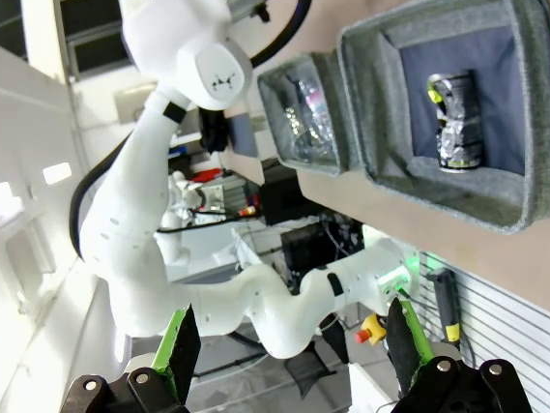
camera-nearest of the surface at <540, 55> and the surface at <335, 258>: the surface at <540, 55>
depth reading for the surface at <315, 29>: 64.2 cm
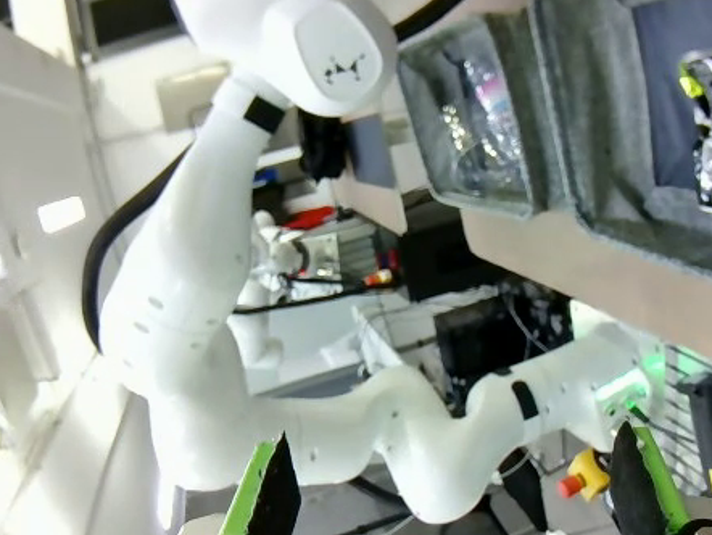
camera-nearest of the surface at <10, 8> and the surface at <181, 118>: the surface at <10, 8>
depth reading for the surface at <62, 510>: 235.9 cm
